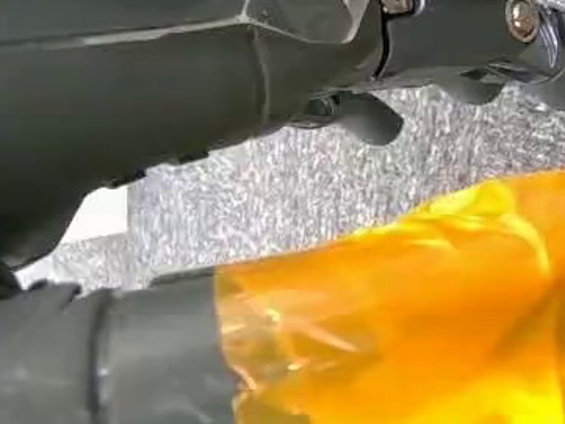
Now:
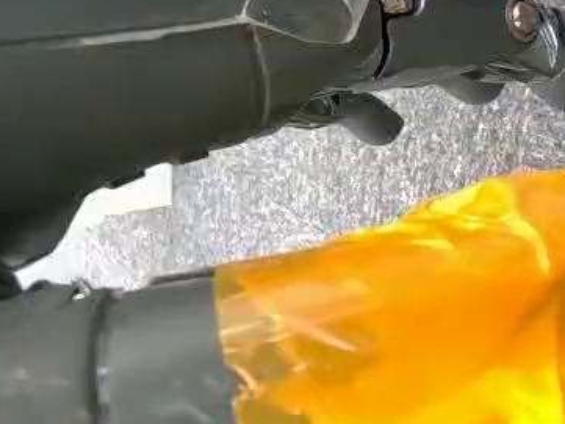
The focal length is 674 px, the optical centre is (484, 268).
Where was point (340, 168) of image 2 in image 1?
[296, 192]
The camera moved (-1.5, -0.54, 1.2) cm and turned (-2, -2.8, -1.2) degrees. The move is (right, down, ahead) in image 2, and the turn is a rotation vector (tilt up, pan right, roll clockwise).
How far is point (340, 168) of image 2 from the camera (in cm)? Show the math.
Same point in image 1: (296, 192)
Lens distortion: small
With the camera's turn undone = (296, 192) rotated by (2, 2.8, 1.2) degrees = (332, 166)
Disparity in x = 332 - 340 = -8 px, too small to triangulate
Depth by eye ~ 101.9 cm
